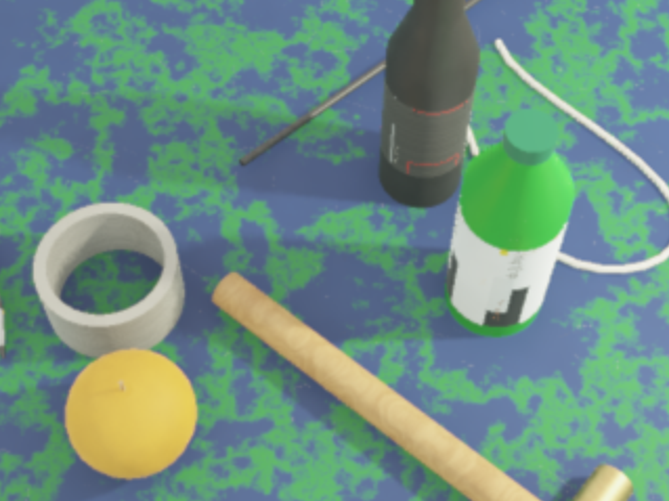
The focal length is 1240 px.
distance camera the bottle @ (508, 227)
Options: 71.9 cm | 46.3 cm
71.9 cm
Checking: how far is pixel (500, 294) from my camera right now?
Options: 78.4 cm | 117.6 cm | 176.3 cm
78.4 cm
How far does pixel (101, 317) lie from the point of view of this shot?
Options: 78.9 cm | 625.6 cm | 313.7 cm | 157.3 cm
78.9 cm
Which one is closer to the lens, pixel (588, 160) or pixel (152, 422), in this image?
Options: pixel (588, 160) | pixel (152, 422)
pixel (152, 422)
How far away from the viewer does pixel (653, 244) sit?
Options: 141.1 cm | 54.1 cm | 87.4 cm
87.4 cm
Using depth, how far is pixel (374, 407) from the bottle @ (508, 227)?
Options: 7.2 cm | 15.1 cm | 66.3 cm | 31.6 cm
15.1 cm
